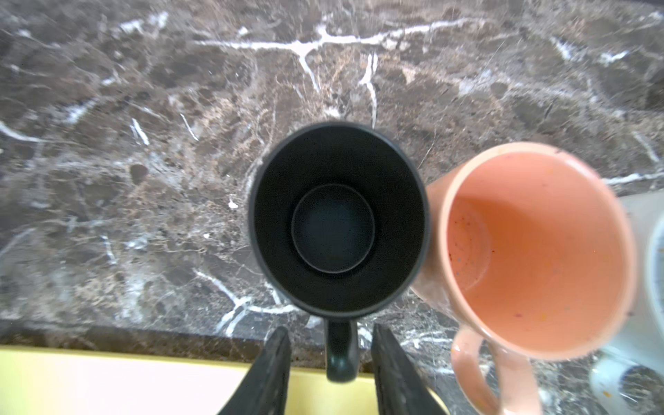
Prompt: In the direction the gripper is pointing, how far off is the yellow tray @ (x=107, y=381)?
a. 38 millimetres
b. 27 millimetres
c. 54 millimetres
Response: a

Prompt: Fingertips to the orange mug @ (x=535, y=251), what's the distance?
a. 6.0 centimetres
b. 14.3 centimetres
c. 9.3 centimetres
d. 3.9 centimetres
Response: b

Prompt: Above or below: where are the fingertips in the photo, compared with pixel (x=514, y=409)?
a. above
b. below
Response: a

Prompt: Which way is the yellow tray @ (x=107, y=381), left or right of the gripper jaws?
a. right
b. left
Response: b

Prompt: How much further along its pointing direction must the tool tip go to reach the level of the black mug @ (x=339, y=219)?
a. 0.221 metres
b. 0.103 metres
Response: b

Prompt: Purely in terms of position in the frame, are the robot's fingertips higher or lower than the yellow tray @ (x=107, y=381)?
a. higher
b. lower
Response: a

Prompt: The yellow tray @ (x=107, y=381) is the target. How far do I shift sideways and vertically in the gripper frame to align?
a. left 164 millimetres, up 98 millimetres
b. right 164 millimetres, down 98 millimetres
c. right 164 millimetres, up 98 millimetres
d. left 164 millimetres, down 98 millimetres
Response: d

